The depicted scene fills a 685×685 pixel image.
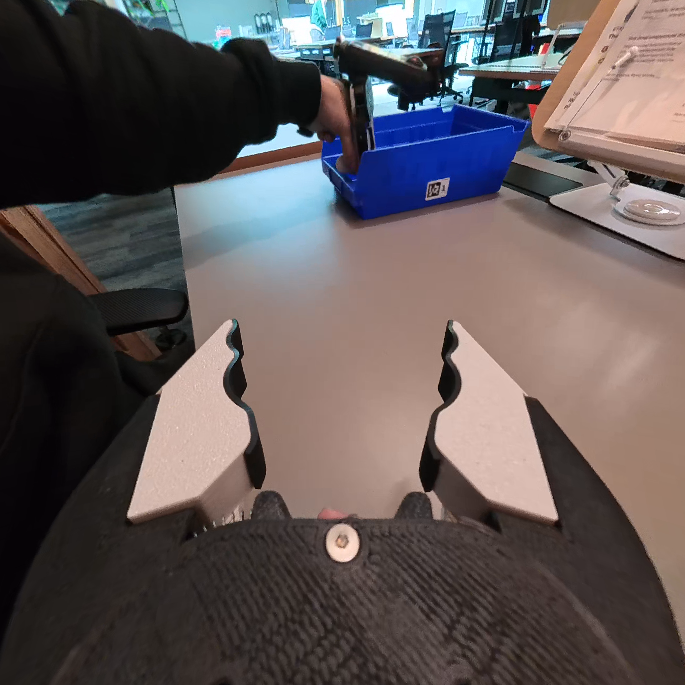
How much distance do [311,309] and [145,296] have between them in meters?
0.28

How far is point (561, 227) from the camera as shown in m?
0.42

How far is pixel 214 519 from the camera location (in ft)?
0.21

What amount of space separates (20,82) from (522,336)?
0.49 m

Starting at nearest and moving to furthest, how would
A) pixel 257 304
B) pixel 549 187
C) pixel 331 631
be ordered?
pixel 331 631, pixel 257 304, pixel 549 187

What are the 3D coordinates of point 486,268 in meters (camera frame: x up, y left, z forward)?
(0.096, -0.185, 0.370)

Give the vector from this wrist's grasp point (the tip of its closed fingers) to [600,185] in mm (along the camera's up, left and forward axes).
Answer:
(262, -454, 354)

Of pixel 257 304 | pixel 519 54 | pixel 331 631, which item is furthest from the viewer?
pixel 519 54

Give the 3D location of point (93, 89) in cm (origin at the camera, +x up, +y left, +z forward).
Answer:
(23.0, 22.6, 26.1)

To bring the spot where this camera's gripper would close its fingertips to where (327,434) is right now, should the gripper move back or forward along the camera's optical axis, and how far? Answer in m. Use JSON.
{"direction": "forward", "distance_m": 0.080}

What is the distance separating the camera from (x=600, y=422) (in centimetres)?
22.2

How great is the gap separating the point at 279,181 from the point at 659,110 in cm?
60.6

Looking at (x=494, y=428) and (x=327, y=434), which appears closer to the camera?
(x=494, y=428)

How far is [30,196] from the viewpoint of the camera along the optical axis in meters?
0.29

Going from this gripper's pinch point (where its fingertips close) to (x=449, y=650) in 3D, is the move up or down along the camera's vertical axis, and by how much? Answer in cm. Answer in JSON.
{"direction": "down", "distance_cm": 5.6}

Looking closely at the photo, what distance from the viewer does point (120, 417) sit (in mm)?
276

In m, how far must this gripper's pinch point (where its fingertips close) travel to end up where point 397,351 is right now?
0.15

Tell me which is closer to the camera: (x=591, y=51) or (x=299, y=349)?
(x=299, y=349)

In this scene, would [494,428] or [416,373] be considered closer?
[494,428]

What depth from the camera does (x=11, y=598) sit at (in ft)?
0.59

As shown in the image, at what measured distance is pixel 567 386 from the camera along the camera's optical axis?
0.25m

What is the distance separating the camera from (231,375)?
0.314 ft

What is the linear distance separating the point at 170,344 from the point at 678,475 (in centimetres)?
142.7

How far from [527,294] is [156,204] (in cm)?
330.8

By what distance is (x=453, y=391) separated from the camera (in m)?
0.09

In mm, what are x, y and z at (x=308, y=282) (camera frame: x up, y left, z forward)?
(79, 45, 379)
